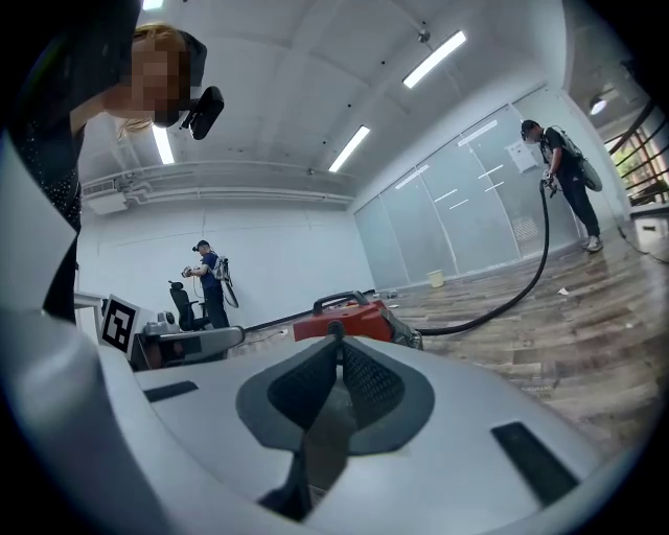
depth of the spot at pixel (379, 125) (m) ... 2.8
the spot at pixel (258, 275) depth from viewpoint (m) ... 3.0
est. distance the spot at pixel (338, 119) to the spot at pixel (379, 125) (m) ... 0.9
